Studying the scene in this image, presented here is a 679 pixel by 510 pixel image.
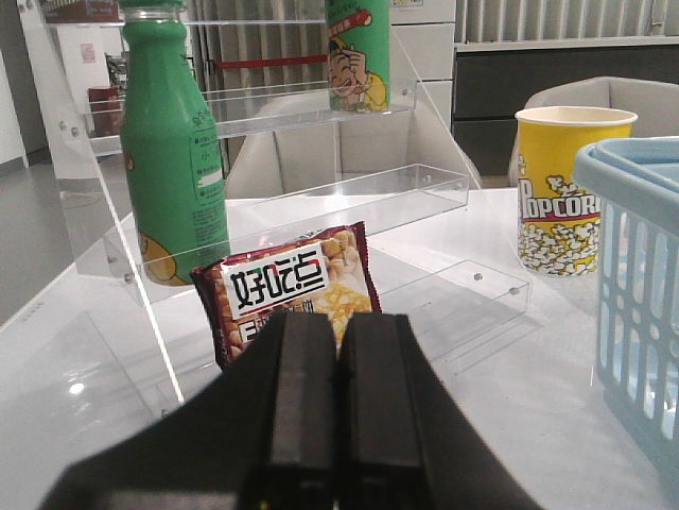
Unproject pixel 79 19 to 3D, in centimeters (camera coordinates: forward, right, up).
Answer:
(41.9, -20.9, 16.9)

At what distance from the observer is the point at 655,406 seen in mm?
328

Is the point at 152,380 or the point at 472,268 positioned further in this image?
the point at 472,268

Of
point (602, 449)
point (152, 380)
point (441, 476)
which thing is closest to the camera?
point (441, 476)

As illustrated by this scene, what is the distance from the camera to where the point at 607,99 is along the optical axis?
43.86 inches

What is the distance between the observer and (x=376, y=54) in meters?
0.517

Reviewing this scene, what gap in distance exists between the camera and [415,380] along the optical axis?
89 millimetres

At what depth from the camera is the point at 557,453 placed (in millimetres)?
351

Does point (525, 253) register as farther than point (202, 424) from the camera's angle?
Yes

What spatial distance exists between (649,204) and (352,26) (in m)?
0.330

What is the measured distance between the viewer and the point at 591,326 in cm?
49.8

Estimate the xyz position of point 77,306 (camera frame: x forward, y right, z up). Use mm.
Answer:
(580, -290, -83)

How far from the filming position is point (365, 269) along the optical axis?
414 millimetres

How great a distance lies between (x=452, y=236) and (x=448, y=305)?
20.3cm

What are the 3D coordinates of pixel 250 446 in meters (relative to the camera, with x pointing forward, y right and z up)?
(0.069, -0.012, -0.028)

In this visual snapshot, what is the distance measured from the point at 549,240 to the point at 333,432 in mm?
562

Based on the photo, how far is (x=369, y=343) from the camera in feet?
0.326

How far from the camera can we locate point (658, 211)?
26.8 centimetres

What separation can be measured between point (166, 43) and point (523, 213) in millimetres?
434

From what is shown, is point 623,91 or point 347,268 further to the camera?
point 623,91

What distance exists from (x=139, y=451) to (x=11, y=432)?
410 millimetres

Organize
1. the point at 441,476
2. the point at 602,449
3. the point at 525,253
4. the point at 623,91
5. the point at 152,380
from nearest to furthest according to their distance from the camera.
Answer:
the point at 441,476
the point at 602,449
the point at 152,380
the point at 525,253
the point at 623,91
